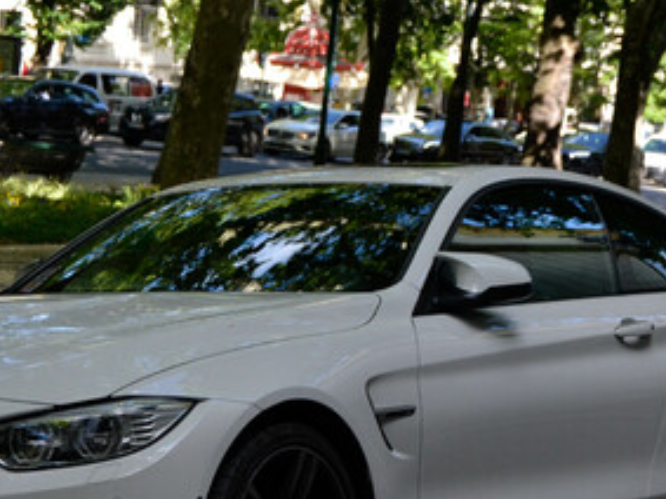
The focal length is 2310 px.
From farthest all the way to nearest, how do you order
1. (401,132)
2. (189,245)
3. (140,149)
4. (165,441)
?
(401,132) > (140,149) > (189,245) > (165,441)

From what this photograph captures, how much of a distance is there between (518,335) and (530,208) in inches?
28.1

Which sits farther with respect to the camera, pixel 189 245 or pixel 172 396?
pixel 189 245

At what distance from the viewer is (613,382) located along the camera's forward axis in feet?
25.7

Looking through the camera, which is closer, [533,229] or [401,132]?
[533,229]

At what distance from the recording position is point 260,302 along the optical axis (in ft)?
22.9

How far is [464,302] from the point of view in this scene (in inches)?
285

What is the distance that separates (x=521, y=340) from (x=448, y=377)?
1.46ft

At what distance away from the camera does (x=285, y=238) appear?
24.7 feet

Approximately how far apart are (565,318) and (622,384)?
0.36 metres

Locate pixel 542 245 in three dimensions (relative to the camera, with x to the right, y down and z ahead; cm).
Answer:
(72, -1, 794)

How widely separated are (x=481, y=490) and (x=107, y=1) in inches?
1928

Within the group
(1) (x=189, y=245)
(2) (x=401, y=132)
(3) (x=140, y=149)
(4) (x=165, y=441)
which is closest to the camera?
(4) (x=165, y=441)

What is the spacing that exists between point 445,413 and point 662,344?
138 centimetres

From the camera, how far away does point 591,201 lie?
8307 millimetres

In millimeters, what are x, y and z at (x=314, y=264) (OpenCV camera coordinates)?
(-60, 49, 7357)

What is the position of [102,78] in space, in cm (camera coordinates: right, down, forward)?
(-627, -464, 6274)

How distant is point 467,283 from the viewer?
7086mm

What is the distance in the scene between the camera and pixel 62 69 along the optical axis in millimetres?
63019

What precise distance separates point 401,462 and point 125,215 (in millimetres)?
1822

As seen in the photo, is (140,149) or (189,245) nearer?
(189,245)

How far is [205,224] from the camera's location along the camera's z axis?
783 centimetres

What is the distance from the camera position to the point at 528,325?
7499mm
